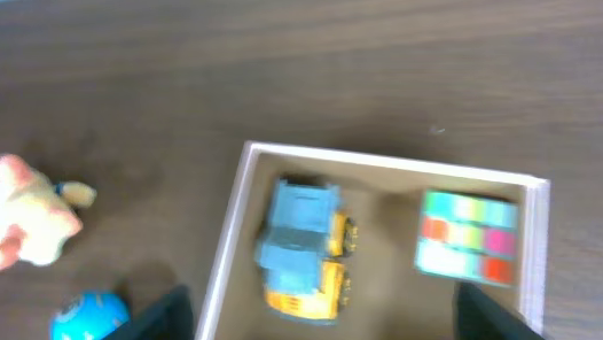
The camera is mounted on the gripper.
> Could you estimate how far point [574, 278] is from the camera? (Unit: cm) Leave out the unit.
27.7
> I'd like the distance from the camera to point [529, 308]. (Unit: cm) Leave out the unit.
20.0
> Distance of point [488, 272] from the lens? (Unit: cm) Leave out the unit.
24.3
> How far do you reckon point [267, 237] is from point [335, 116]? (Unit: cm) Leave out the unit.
15.3
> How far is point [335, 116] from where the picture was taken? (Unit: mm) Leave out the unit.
369
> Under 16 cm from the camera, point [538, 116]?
No
